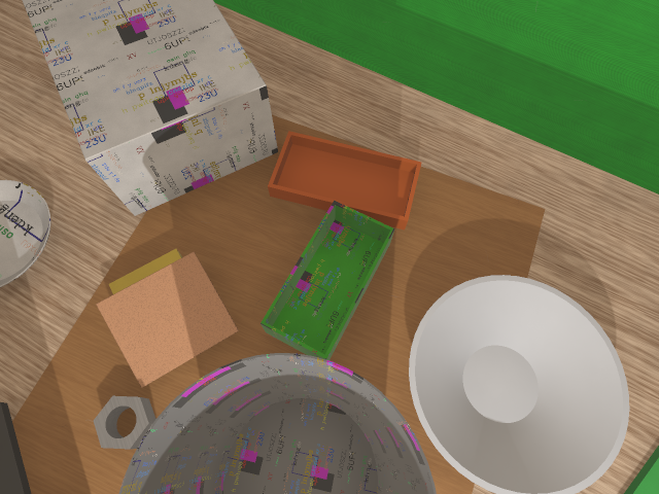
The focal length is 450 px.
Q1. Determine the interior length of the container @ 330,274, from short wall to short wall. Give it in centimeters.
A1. 12.5

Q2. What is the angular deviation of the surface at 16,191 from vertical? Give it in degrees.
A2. 48

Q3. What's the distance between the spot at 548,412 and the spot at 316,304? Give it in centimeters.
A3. 21.3

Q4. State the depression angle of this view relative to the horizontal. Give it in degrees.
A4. 67

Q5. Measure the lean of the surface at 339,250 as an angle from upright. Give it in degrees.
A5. 90

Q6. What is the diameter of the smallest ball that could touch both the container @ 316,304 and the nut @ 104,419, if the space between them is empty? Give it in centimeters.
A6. 11.1

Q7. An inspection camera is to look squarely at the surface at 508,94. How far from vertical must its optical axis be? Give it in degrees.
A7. 90

